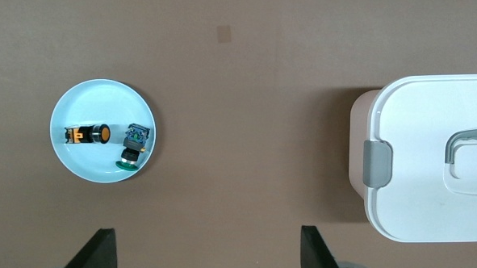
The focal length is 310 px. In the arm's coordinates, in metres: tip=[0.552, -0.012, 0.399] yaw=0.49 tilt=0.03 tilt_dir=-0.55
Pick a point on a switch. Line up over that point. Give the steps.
Switch: pixel (89, 135)
Going straight down, the gripper lands at: (221, 123)
Gap right in the image ≈ -0.224 m
Gap up in the image ≈ -0.011 m
Image right, in the arm's axes = (cos(yaw), sin(yaw)) = (cos(0.49), sin(0.49)) = (0.882, 0.471)
Image up, in the arm's axes = (-sin(yaw), cos(yaw)) = (-0.471, 0.882)
Move = gap right · image right + gap up · image up = -0.224 · (0.882, 0.471) + (-0.011) · (-0.471, 0.882) = (-0.192, -0.115) m
Target = tip + move = (0.552, -0.012) + (-0.192, -0.115) = (0.360, -0.127) m
Length of the move = √((-0.192)² + (-0.115)²) = 0.224 m
Already lined up (within 0.02 m)? 0.224 ≥ 0.02, so no
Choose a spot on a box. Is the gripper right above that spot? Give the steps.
Box: pixel (429, 160)
Going straight down, the gripper lands at: (221, 123)
Gap right in the image ≈ 0.288 m
Gap up in the image ≈ -0.037 m
Image right, in the arm's axes = (cos(yaw), sin(yaw)) = (cos(0.49), sin(0.49)) = (0.882, 0.471)
Image up, in the arm's axes = (-sin(yaw), cos(yaw)) = (-0.471, 0.882)
Move = gap right · image right + gap up · image up = 0.288 · (0.882, 0.471) + (-0.037) · (-0.471, 0.882) = (0.271, 0.103) m
Target = tip + move = (0.552, -0.012) + (0.271, 0.103) = (0.823, 0.091) m
Length of the move = √(0.271² + 0.103²) = 0.290 m
Lined up (within 0.02 m)? 0.290 ≥ 0.02, so no
